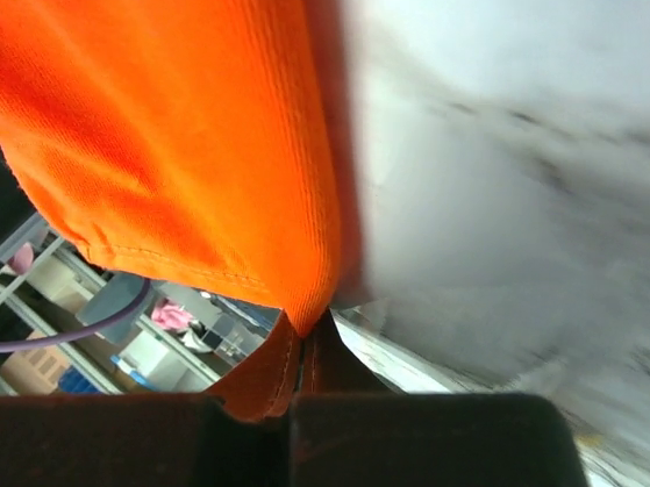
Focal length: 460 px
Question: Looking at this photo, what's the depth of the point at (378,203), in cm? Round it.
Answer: 7 cm

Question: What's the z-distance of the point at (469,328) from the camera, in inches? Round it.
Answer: 3 in

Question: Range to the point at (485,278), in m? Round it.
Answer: 0.07 m

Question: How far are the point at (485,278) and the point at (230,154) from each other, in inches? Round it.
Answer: 2 in

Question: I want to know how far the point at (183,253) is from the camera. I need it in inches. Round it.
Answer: 5 in

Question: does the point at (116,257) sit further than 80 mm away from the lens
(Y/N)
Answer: Y

